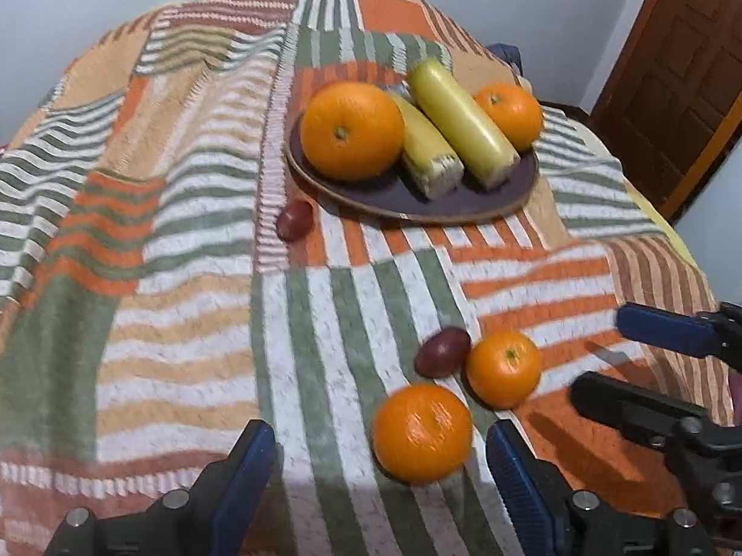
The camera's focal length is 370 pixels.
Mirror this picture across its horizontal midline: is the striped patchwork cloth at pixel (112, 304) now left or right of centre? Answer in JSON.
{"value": "left"}
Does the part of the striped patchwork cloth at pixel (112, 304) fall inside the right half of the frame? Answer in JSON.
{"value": "no"}
